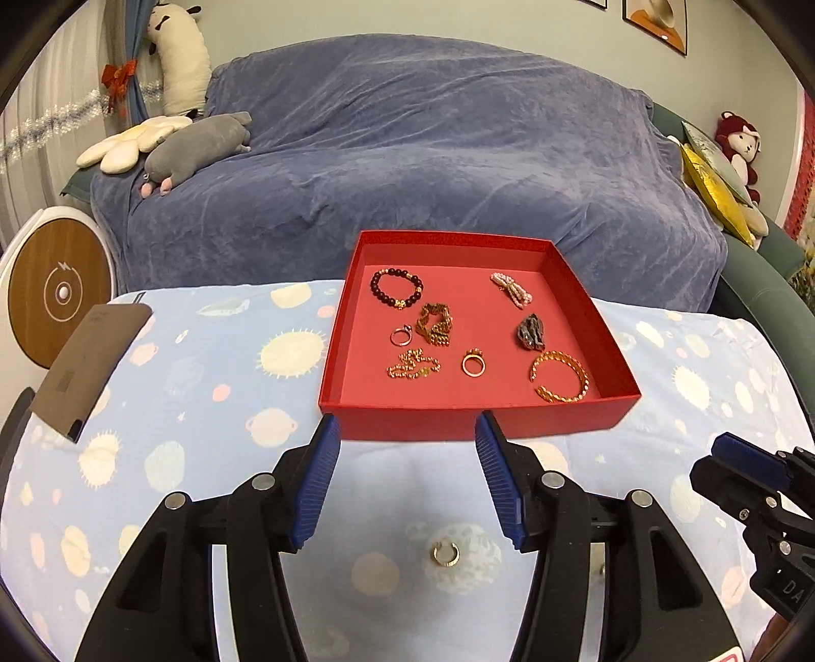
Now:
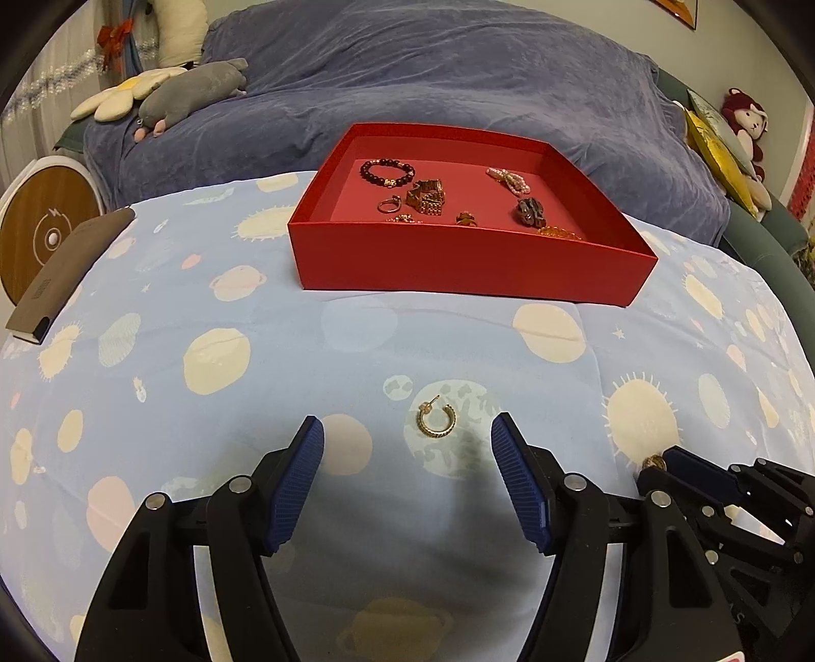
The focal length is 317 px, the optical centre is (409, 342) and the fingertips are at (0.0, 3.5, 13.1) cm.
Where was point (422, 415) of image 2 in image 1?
[434, 551]
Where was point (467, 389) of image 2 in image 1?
[469, 530]
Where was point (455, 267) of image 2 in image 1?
[462, 429]
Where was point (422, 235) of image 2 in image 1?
[435, 415]
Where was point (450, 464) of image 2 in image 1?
[455, 583]
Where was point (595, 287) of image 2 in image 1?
[583, 424]
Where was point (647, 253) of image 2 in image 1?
[631, 393]
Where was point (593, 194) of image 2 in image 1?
[590, 310]
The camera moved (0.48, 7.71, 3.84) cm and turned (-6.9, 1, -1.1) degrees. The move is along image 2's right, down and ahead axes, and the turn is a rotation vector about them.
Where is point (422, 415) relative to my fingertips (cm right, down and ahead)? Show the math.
Match in image 1: (434, 551)
Lens distortion: too large to triangulate
Depth by eye ~ 14.3 cm
Right of the camera = (x - centre x) * depth / focal length = (422 - 409) * 14.3 / 317 = 0.6 cm
Down from the camera = (y - centre y) * depth / focal length = (415 - 342) * 14.3 / 317 = 3.3 cm
From the fingertips = (right, down, depth) - fingertips = (0.6, 3.3, 14.3) - (0.0, 3.5, 13.1) = (0.6, -0.2, 1.2) cm
If I closed now, would that point be between the fingertips? maybe
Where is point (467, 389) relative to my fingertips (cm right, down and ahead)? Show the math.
Match in image 1: (469, 530)
Lens distortion: too large to triangulate
Depth by eye ~ 15.4 cm
Right of the camera = (x - centre x) * depth / focal length = (467 - 409) * 15.4 / 317 = 2.8 cm
Down from the camera = (y - centre y) * depth / focal length = (389 - 342) * 15.4 / 317 = 2.3 cm
From the fingertips = (right, down, depth) - fingertips = (2.8, 2.3, 15.4) - (0.0, 3.5, 13.1) = (2.8, -1.2, 2.3) cm
If I closed now, would that point be between the fingertips? no
